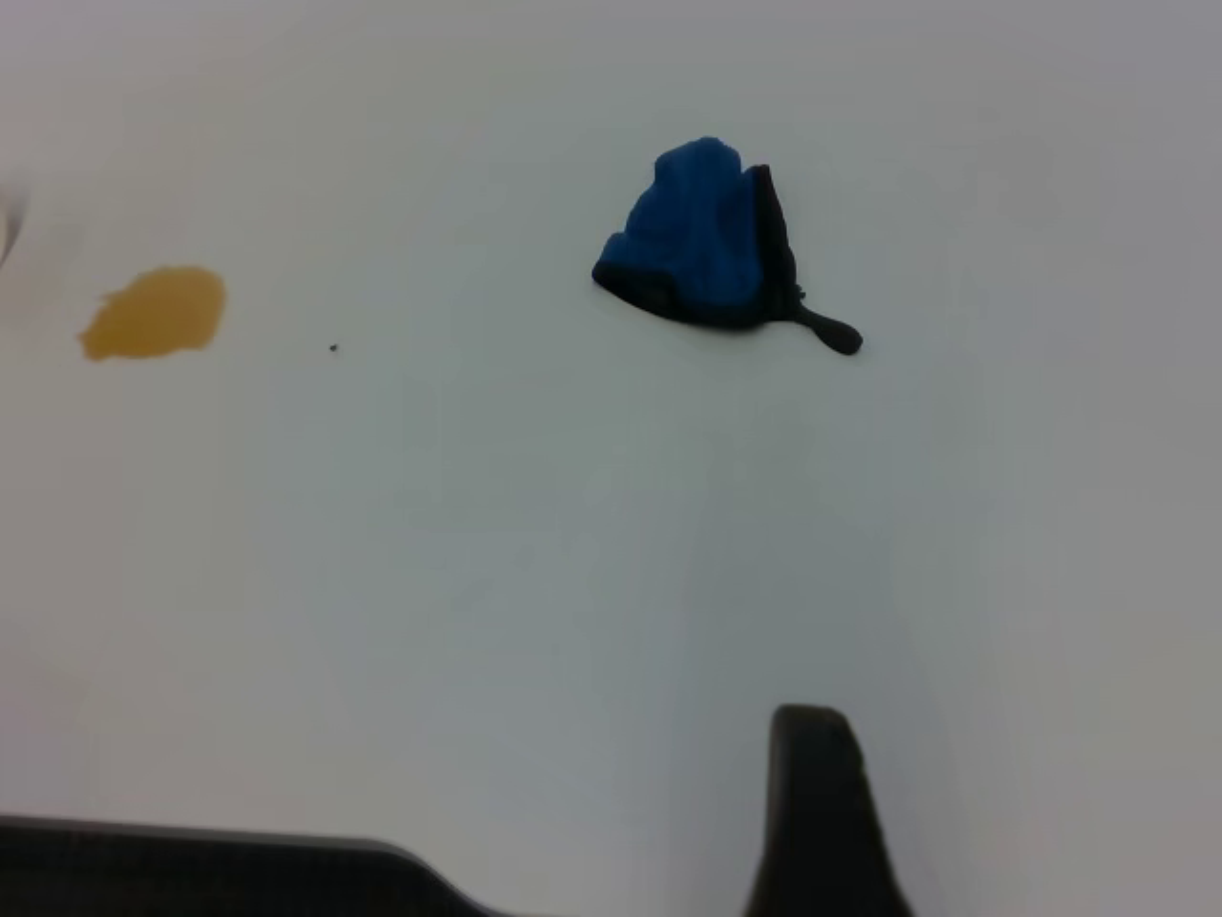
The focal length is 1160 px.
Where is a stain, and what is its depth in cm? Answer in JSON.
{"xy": [167, 310], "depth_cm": 61.3}
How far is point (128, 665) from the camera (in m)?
0.51
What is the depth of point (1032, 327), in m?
0.59
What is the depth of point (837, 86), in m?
0.69
